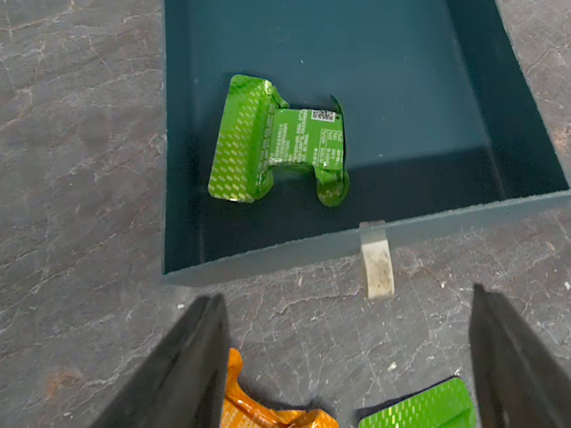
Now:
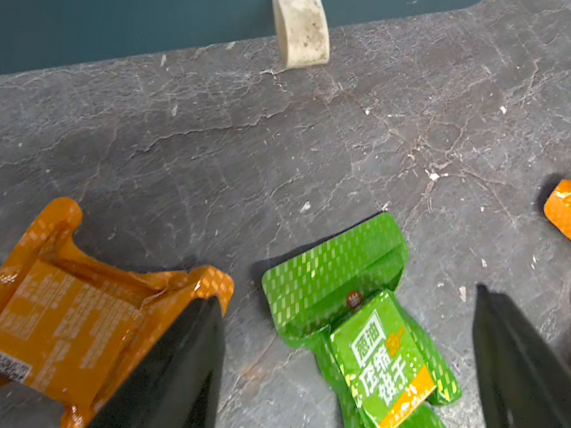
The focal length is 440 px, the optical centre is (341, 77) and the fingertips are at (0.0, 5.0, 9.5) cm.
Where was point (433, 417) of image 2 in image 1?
out of view
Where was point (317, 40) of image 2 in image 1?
[386, 282]
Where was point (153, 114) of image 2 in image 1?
[286, 284]
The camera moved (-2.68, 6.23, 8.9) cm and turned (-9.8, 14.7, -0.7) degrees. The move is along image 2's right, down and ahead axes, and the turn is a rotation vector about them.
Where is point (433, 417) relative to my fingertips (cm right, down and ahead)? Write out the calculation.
In image 1: out of view, so can't triangulate
Depth by eye ≈ 18.8 cm
Right of the camera ≈ 3.9 cm
Down from the camera ≈ 13.7 cm
Offset = (right, down, depth) - fingertips = (3.9, 13.7, 18.8) - (0.0, 5.0, 9.5) = (3.9, 8.7, 9.3) cm
Between the fingers? no
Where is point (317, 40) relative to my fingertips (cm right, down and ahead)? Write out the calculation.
In image 1: (386, 282)
Lens distortion: small, but non-square pixels can throw off triangulation
Depth by eye ≈ 12.3 cm
Right of the camera = (x - centre x) · depth / focal length = (317 - 341) · 12.3 / 440 = -0.7 cm
Down from the camera = (y - centre y) · depth / focal length = (40 - 77) · 12.3 / 440 = -1.0 cm
Offset = (right, down, depth) - fingertips = (-0.7, -1.0, 12.3) - (0.0, 5.0, 9.5) = (-0.7, -6.0, 2.8) cm
Between the fingers? no
